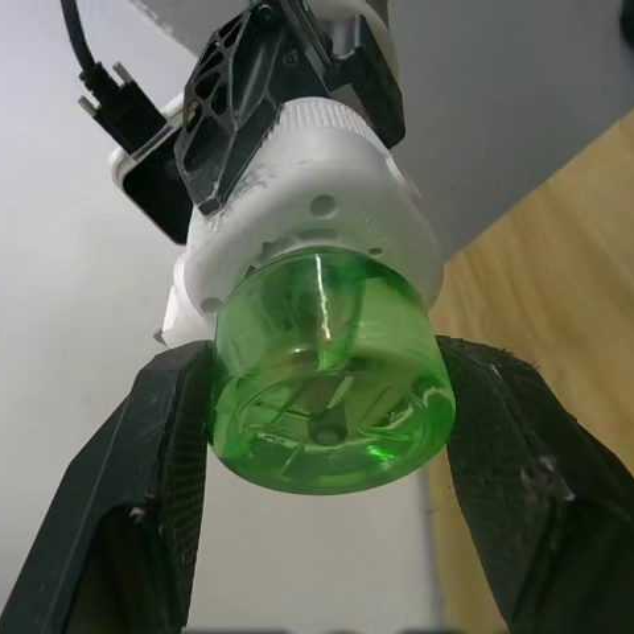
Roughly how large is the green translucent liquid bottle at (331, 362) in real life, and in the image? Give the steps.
Physical size ≈ 4.6 cm
Edge pixels: (331, 248), (331, 493)
Size in pixels = 493 - 248 = 245 px
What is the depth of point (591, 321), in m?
0.35
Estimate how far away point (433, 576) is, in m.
0.34
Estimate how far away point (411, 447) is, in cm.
8.8
